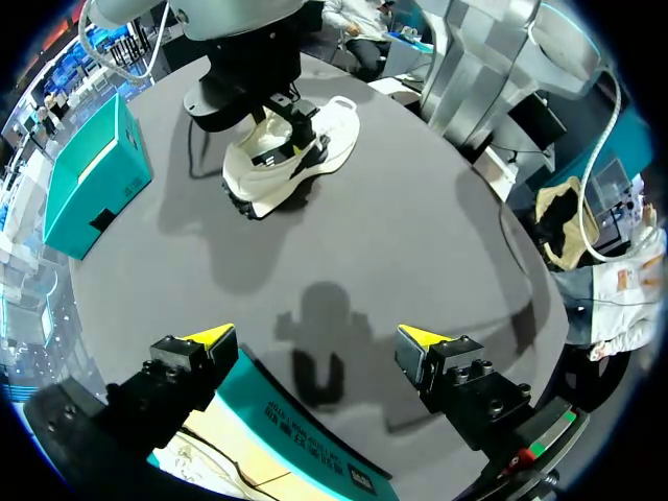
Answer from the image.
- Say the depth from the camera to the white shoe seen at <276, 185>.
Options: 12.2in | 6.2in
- 12.2in
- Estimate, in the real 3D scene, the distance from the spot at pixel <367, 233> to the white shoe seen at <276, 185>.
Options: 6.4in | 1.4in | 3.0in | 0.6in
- 6.4in
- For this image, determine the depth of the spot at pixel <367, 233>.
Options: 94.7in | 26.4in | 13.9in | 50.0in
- 13.9in
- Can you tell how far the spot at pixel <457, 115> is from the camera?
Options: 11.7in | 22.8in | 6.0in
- 22.8in
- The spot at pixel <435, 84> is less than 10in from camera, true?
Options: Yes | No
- No
